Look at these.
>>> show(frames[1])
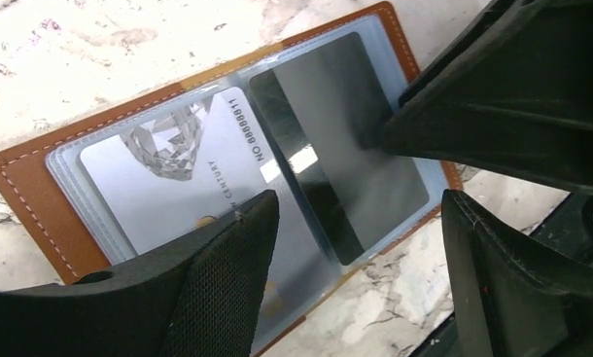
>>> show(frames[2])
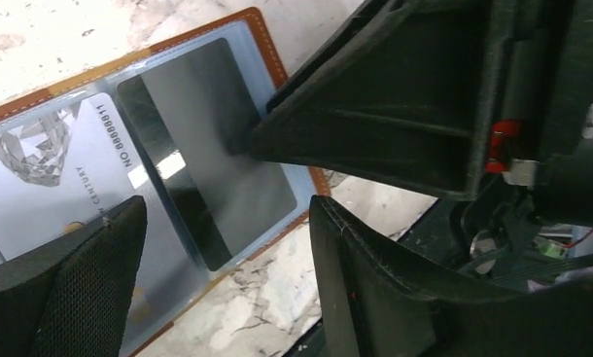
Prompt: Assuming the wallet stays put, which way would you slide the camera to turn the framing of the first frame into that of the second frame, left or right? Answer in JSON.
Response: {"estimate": "right"}

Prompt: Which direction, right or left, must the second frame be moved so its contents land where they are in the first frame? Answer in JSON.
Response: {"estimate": "right"}

